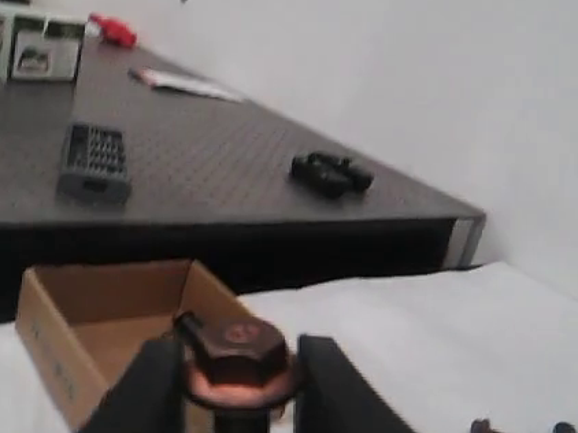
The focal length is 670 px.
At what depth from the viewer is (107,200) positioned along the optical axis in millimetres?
640

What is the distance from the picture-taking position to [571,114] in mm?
884

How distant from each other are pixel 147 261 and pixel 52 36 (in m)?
0.564

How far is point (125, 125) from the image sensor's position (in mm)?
922

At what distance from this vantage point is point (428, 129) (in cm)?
105.6

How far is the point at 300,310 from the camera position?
0.664 meters

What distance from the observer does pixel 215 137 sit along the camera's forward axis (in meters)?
1.001

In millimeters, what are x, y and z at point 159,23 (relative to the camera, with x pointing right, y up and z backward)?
(-329, 490, -1690)

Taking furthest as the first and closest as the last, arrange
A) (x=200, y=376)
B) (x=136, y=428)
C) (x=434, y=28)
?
(x=434, y=28), (x=200, y=376), (x=136, y=428)

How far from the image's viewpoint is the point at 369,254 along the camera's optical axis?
2.768 feet

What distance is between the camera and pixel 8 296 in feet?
1.824

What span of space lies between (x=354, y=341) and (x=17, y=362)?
301 mm

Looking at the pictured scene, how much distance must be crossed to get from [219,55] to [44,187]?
92.0 centimetres

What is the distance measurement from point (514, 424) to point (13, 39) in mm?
832

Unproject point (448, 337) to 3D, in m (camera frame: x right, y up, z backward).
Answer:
(0.158, -0.121, -0.696)

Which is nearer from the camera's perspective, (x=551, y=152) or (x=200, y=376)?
(x=200, y=376)

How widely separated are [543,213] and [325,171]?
29.2 cm

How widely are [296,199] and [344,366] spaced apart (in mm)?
710

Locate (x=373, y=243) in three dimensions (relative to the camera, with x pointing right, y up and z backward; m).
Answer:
(0.102, -0.033, -0.840)

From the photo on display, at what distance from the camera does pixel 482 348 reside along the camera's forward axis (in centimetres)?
69.3

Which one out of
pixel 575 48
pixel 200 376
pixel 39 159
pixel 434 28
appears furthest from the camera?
pixel 434 28
